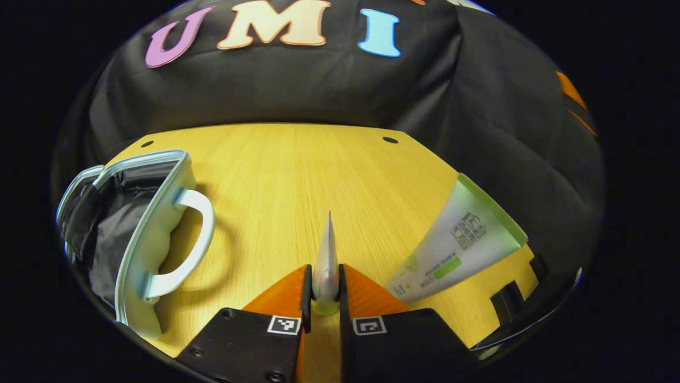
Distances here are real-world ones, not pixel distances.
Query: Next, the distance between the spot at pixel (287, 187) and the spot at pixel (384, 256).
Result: 7.5 in
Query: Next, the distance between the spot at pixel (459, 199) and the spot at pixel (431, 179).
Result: 13.4 in
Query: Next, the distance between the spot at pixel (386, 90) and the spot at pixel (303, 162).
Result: 18.4 in
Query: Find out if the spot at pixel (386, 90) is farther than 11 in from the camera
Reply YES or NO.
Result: YES
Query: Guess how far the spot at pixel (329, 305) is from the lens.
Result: 4.0 in
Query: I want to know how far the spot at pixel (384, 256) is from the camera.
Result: 8.4 in
